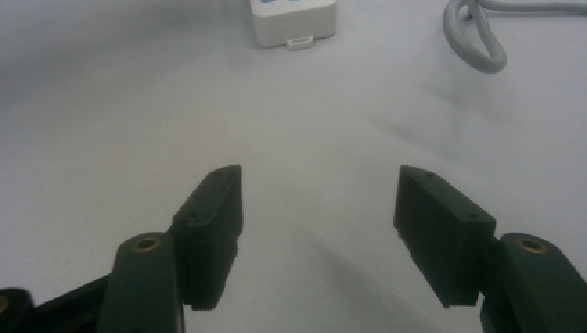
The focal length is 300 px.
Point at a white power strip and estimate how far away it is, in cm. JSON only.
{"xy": [292, 22], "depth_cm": 24.3}
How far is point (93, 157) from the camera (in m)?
0.197
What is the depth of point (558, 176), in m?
0.163
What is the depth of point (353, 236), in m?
0.151
